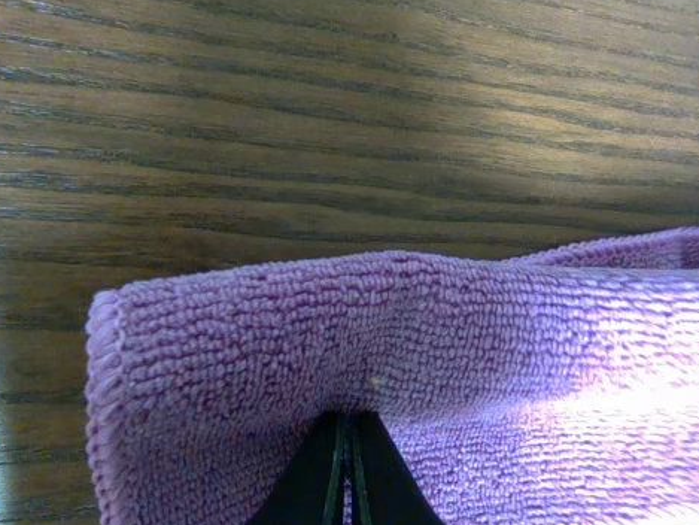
Estimate the camera's range to point (446, 349). [centimeters]
=> 9.2
Kindly provide the distance between point (374, 54) and point (532, 494). [centimeters]
=> 10.5
How much distance lies between point (446, 349) and point (649, 197), point to point in centimeters?
=> 8.2
